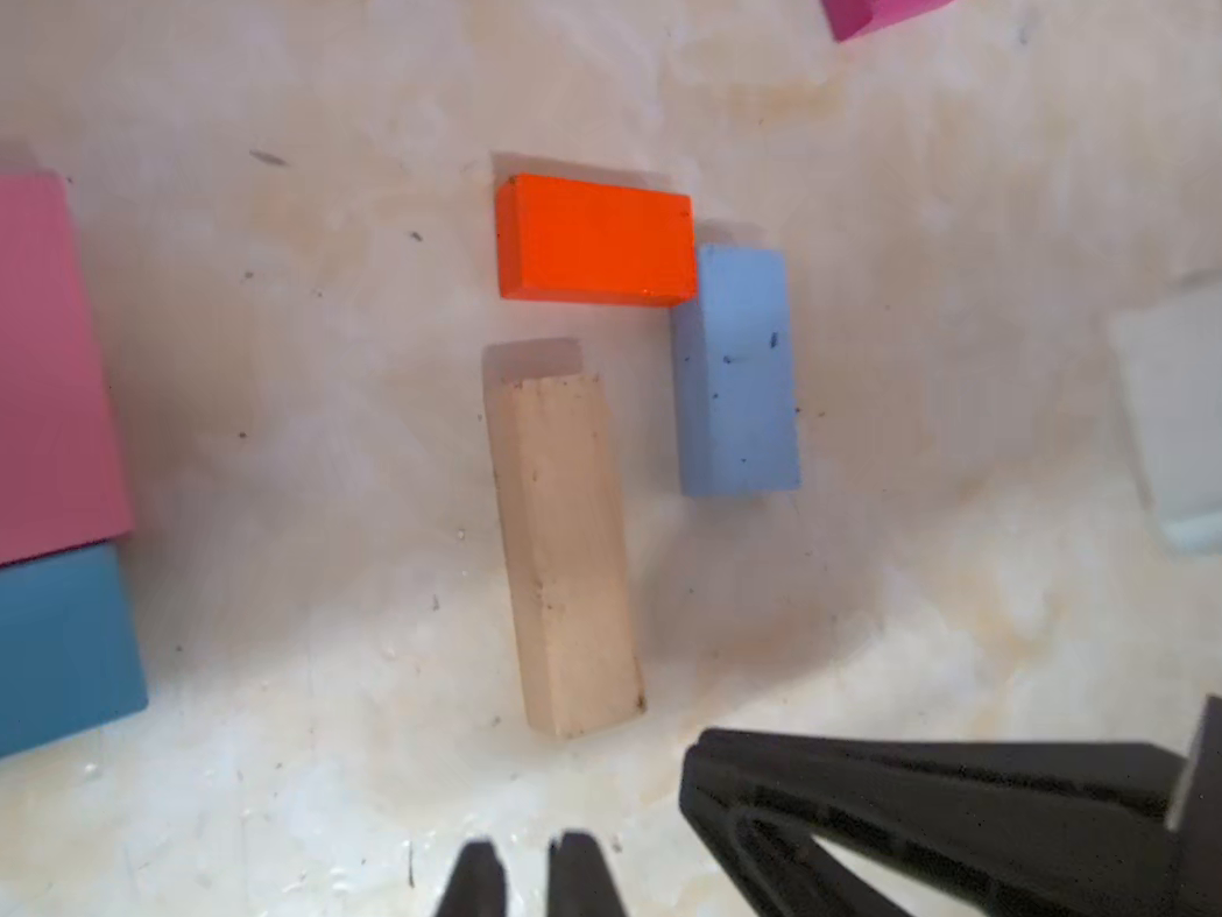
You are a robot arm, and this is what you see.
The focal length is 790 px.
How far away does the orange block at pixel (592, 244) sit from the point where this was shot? 7.3 inches
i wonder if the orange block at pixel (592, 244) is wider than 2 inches nope
